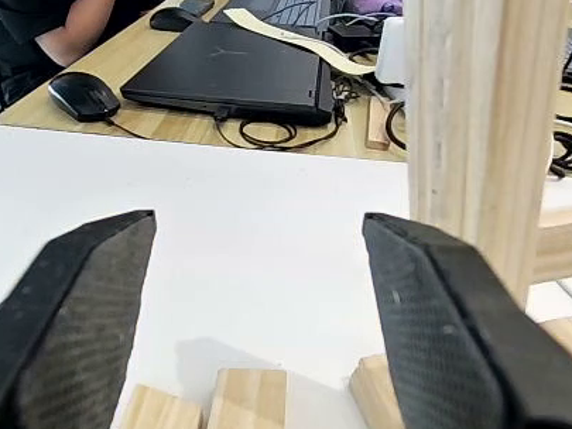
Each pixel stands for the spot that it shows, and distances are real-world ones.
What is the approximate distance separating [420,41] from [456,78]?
0.01 meters

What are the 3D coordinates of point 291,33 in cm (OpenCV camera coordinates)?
(0.8, -28.3, 66.7)

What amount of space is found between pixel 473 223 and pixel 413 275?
53 mm

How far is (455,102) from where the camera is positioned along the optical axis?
0.11m

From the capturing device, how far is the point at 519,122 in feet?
0.34

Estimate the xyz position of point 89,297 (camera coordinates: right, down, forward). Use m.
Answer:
(-0.031, 0.013, 0.066)

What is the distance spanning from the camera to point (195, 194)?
350mm

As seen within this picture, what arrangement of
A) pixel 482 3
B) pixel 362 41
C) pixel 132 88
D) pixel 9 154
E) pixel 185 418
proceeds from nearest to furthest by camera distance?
pixel 482 3 → pixel 185 418 → pixel 9 154 → pixel 132 88 → pixel 362 41

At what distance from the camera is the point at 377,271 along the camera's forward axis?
94 millimetres

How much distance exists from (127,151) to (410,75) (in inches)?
13.15

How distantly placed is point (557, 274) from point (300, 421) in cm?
13.6

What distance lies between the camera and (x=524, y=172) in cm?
10.9

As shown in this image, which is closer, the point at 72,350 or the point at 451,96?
the point at 72,350

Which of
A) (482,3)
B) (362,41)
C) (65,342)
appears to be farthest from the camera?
(362,41)

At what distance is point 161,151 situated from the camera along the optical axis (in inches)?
15.75

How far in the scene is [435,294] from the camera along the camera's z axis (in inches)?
2.62

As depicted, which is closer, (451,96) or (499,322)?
(499,322)

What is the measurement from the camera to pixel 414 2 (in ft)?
0.34

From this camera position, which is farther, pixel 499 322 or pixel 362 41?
pixel 362 41

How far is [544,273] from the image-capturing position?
140mm

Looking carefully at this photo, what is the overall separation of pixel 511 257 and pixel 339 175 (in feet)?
0.88

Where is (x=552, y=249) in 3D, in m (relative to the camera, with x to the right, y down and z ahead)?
(0.081, 0.011, 0.137)

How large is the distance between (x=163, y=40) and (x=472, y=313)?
0.71 metres
